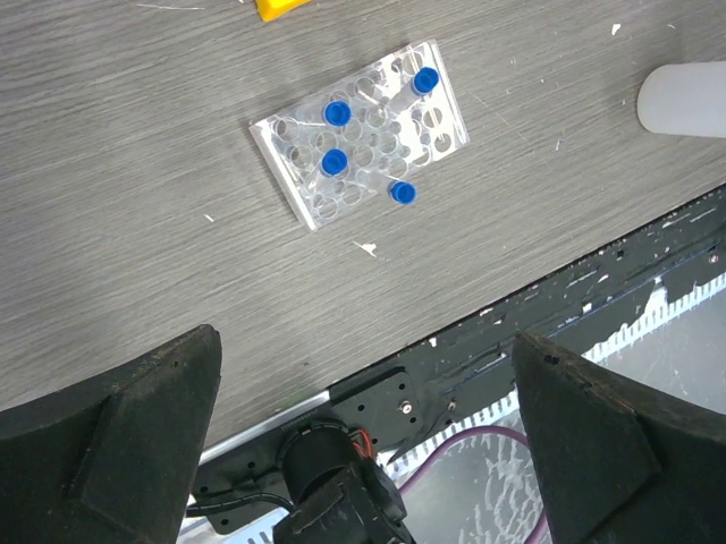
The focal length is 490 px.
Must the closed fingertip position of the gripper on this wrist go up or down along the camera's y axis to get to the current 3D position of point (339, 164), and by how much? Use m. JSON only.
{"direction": "up", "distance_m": 0.078}

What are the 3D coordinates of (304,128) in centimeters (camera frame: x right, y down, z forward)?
(-3.8, -9.3, 31.8)

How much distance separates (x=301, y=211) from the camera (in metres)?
0.33

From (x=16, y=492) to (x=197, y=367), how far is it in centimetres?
6.5

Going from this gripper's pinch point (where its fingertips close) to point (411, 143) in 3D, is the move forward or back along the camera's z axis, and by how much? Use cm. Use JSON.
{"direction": "forward", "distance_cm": 19.2}

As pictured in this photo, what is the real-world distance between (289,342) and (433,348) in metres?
0.13

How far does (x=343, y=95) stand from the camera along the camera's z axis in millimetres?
322

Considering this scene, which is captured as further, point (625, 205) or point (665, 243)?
point (665, 243)

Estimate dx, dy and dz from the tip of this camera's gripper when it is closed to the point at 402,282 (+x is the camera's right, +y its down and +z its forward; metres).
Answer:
(0.032, -0.010, 0.258)

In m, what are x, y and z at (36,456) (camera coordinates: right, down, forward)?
(-0.046, 0.026, 0.068)

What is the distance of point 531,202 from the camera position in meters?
0.43

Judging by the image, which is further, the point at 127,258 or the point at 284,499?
the point at 284,499

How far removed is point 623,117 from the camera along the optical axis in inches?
17.29

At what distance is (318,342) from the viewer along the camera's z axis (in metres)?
0.40

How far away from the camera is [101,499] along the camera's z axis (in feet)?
0.28

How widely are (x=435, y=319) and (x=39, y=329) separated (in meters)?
0.30

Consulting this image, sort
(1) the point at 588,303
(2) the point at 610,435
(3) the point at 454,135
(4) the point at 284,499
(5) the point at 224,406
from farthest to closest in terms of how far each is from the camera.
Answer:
(1) the point at 588,303 → (4) the point at 284,499 → (5) the point at 224,406 → (3) the point at 454,135 → (2) the point at 610,435

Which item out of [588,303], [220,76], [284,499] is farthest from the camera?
[588,303]

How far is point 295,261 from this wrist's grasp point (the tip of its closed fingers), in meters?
0.23

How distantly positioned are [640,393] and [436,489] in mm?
446

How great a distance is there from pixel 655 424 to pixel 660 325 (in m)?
0.56

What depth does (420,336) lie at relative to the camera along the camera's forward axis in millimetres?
431

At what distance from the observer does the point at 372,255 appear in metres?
0.39

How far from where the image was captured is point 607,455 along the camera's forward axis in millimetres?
87

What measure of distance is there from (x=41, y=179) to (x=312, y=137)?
6.50 inches

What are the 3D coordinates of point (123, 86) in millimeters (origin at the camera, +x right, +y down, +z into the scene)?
(-144, -111, 295)

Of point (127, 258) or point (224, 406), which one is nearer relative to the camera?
point (127, 258)
